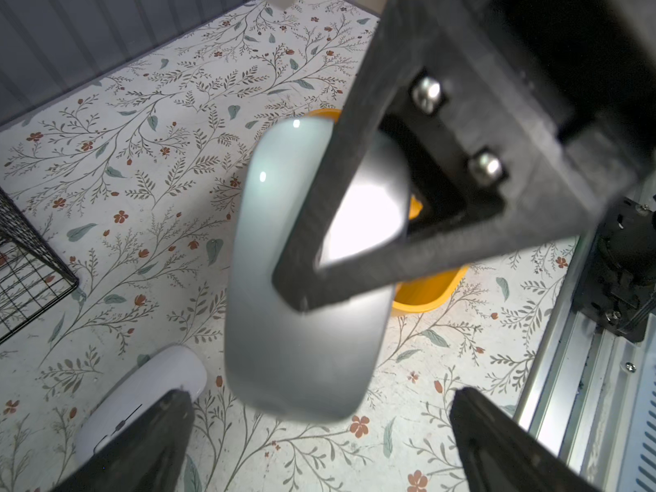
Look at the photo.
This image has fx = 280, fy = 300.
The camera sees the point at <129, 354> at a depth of 27cm.
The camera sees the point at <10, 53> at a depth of 37cm.
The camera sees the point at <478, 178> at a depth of 7cm.
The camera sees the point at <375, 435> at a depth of 26cm.
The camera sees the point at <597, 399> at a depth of 29cm.
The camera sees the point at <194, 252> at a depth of 32cm.
